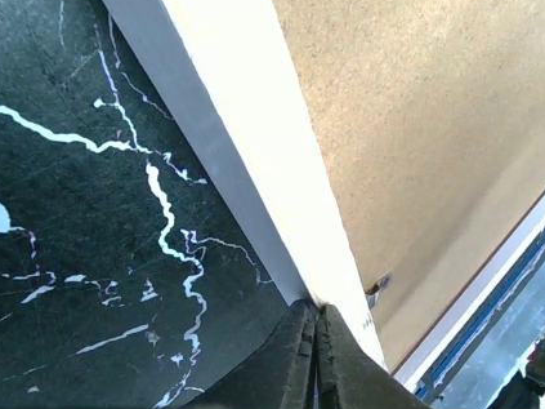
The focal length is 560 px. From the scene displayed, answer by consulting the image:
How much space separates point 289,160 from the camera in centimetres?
11.4

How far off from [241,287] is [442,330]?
16.6 cm

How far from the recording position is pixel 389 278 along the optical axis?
0.674 feet

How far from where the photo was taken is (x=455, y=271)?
266mm

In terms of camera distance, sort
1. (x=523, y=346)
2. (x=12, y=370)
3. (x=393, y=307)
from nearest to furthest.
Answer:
(x=12, y=370) < (x=393, y=307) < (x=523, y=346)

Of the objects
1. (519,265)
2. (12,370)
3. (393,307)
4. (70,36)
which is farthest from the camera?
(519,265)

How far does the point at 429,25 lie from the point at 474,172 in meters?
0.09

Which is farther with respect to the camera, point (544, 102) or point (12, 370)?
point (544, 102)

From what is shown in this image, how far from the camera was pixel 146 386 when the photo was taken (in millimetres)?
142

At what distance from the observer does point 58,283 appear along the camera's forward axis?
0.346ft

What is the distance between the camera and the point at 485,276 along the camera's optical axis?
0.969 ft

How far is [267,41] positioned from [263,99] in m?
0.01

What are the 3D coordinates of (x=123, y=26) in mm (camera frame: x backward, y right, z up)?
(-88, -22, 27)

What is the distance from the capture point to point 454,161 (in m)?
0.20

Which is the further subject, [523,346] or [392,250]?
[523,346]

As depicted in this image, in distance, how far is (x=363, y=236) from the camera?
0.567 ft

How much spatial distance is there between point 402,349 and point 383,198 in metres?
0.12

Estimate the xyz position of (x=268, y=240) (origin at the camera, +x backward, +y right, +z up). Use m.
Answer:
(-0.130, -0.001, -0.008)

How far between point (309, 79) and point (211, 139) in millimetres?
27

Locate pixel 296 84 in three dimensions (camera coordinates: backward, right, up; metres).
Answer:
(-0.105, 0.005, 0.022)

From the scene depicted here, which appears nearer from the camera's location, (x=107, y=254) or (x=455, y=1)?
(x=107, y=254)

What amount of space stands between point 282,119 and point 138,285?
47 millimetres

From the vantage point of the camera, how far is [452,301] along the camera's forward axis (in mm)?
286
